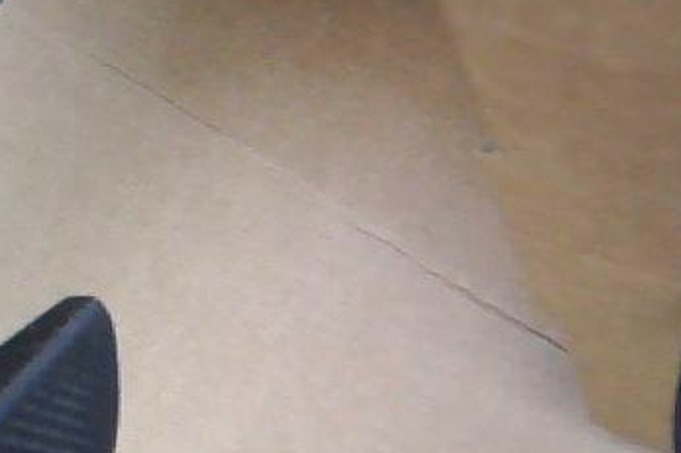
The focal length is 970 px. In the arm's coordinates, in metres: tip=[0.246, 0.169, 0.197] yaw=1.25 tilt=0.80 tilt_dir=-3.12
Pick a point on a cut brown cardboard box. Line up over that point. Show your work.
Cut brown cardboard box: pixel (207, 122)
Going straight down, the gripper lands at: (551, 434)
Error right in the image ≈ -0.099 m
Error up in the image ≈ 0.088 m
Image right, in the arm's axes = (cos(yaw), sin(yaw)) = (cos(1.25), sin(1.25)) = (0.315, 0.949)
Image up, in the arm's axes = (-sin(yaw), cos(yaw)) = (-0.949, 0.315)
Move = error right · image right + error up · image up = -0.099 · (0.315, 0.949) + 0.088 · (-0.949, 0.315) = (-0.115, -0.066) m
New position = tip + move = (0.246, 0.169) + (-0.115, -0.066) = (0.131, 0.103) m
Length of the move = √((-0.115)² + (-0.066)²) = 0.133 m
Lined up before the move (within 0.02 m)? 0.133 ≥ 0.02, so no
